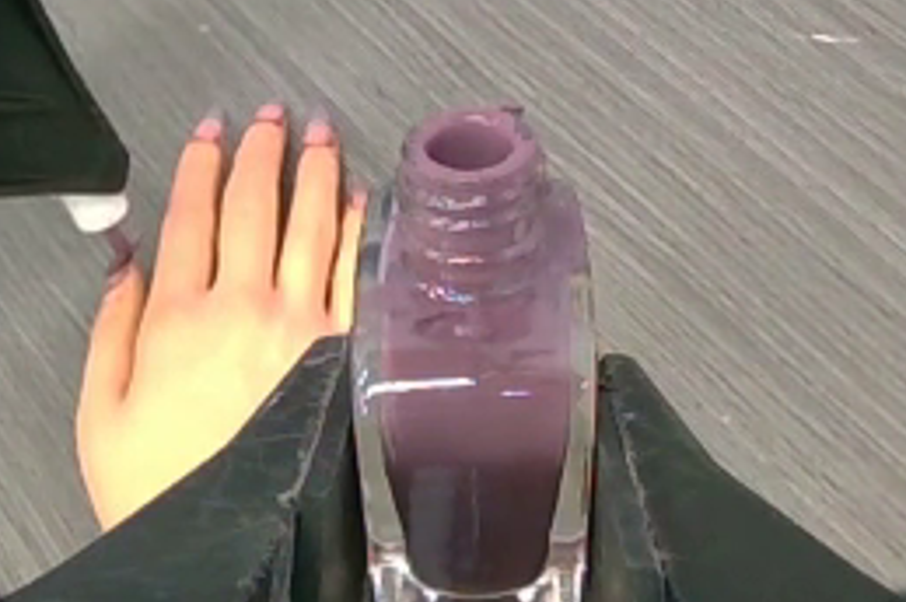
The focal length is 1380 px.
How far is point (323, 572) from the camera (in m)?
0.093
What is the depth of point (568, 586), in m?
0.122
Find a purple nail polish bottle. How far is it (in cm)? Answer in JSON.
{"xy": [473, 320], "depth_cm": 11.3}
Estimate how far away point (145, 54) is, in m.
0.497
